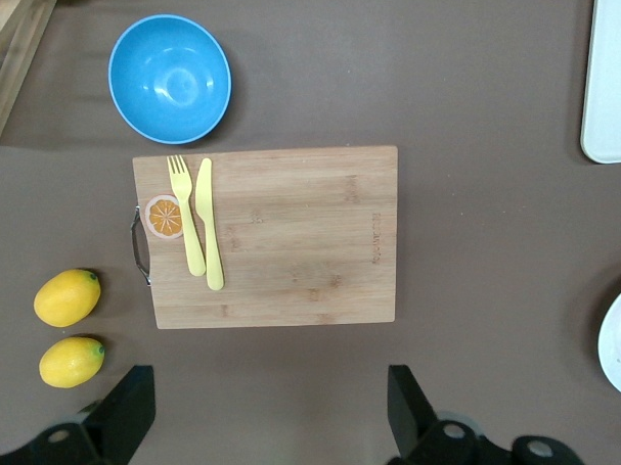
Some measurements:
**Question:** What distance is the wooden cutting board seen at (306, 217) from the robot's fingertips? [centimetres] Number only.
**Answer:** 35.1

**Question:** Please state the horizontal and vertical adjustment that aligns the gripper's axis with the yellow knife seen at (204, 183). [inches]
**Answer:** left: 4.2 / up: 3.3

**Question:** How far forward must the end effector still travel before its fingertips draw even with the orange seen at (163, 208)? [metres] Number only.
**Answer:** 0.346

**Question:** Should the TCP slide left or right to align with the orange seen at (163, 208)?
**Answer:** left

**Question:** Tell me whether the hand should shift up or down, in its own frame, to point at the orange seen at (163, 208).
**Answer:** up

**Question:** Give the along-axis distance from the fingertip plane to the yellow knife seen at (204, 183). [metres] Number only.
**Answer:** 0.341

